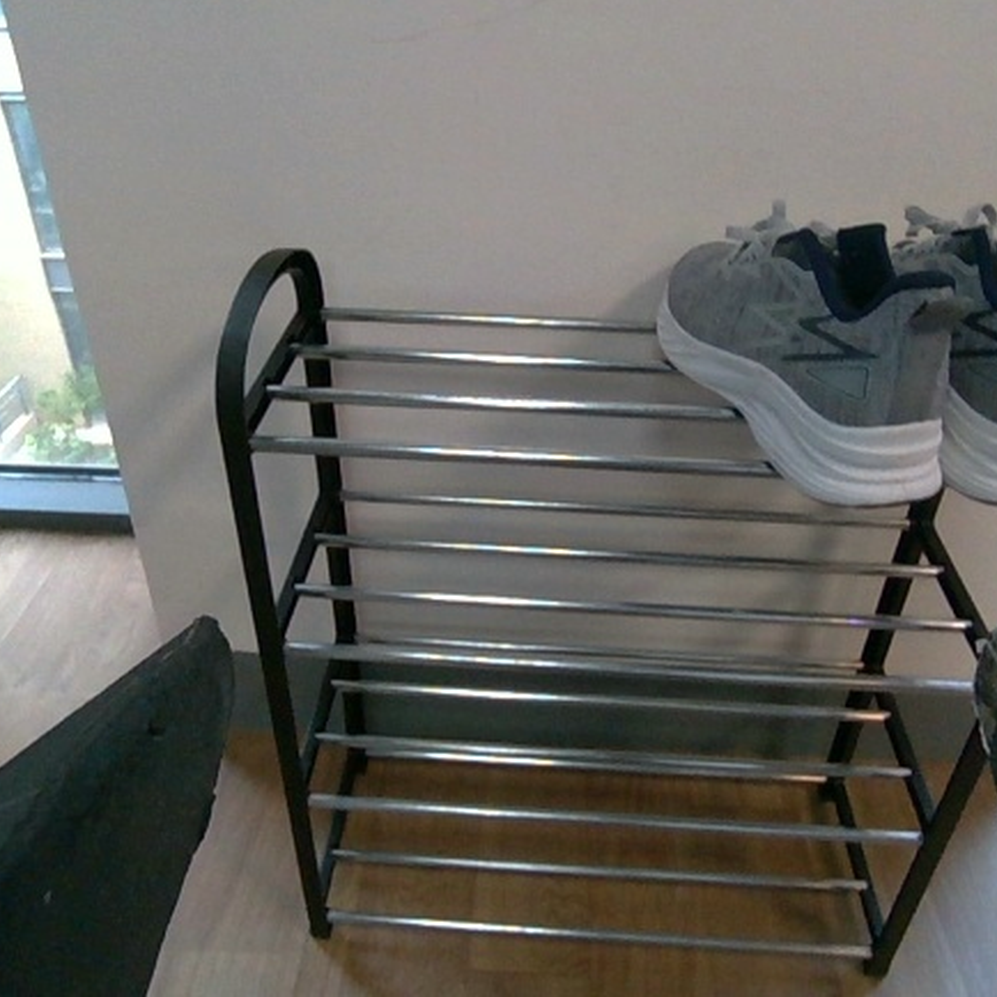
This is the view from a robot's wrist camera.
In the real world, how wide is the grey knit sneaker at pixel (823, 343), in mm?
146
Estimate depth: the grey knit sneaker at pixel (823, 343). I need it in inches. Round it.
16
